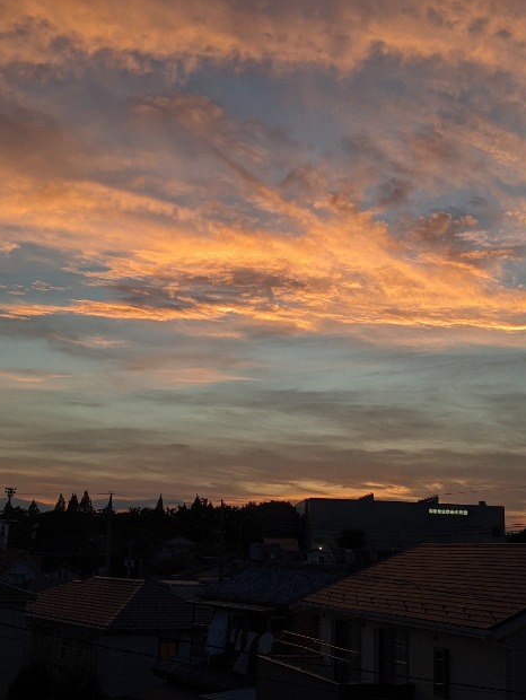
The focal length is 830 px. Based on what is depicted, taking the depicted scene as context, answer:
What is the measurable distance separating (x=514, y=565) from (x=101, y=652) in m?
25.1

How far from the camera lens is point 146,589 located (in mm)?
45332

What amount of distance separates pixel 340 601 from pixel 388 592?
6.57 ft

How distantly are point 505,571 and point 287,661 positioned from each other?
9.22 meters

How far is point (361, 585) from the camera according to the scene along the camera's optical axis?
28.3 metres

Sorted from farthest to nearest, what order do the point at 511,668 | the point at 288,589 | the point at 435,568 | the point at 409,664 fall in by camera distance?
the point at 288,589 → the point at 435,568 → the point at 409,664 → the point at 511,668

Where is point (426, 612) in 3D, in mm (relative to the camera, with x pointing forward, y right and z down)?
(22129, 4368, 7031)

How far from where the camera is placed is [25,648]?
44229 millimetres

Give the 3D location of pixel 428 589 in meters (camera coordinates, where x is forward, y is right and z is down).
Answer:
(24.43, 4.89, 7.09)

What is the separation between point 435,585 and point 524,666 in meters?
5.98

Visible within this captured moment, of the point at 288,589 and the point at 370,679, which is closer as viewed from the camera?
the point at 370,679

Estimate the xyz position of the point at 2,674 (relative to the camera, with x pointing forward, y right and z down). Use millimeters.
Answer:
(41171, -12728, 15923)

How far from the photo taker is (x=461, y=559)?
2632 centimetres

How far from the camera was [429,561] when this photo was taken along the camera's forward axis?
2783 centimetres

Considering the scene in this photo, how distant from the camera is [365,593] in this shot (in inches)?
1065

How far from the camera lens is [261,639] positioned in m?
33.4

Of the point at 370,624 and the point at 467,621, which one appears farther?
the point at 370,624

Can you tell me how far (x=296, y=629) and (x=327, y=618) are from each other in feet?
12.4

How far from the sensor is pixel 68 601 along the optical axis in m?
49.1

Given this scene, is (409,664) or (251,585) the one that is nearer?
(409,664)

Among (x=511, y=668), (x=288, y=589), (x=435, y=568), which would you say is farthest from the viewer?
(x=288, y=589)

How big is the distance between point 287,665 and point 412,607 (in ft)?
15.4

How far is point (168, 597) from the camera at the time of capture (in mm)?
45511
